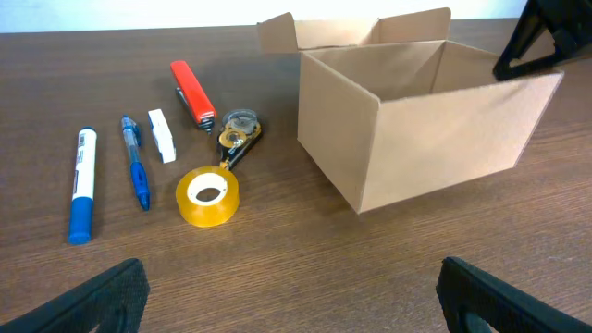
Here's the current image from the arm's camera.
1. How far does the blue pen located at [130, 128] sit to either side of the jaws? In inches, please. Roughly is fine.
7 in to the left
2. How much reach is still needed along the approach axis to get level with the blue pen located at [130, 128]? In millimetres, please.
236 mm
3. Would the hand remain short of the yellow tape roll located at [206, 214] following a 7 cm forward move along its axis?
Yes
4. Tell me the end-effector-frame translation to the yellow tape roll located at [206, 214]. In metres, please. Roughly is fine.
0.07 m to the left, 0.07 m down and 0.14 m forward
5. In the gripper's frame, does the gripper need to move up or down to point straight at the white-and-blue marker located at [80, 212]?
Down
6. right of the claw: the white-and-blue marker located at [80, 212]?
No
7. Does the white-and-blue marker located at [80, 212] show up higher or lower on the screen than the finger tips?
Higher
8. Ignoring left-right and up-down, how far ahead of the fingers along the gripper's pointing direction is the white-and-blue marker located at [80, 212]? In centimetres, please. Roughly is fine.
13 cm
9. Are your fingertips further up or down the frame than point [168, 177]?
Down
